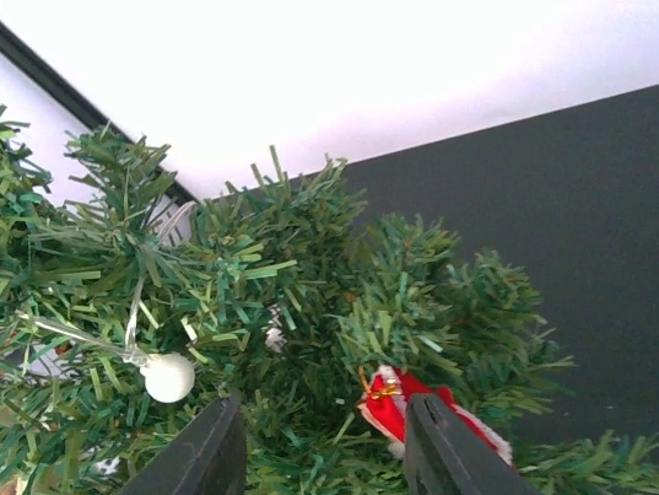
hey which is further back, the point at column 528, row 267 or the point at column 296, row 299
the point at column 528, row 267
Between the point at column 296, row 299 and the point at column 384, row 225, what's the distance, in inches?
3.3 inches
Compared with the point at column 79, row 425, is the point at column 328, row 200 farther from the camera? Answer yes or no.
yes
Depth check: which is nearer the camera, the point at column 384, row 225 or the point at column 387, row 295?
the point at column 387, row 295
Guess how far the point at column 658, row 160 is from the lens. Answer in inches.
18.6 inches
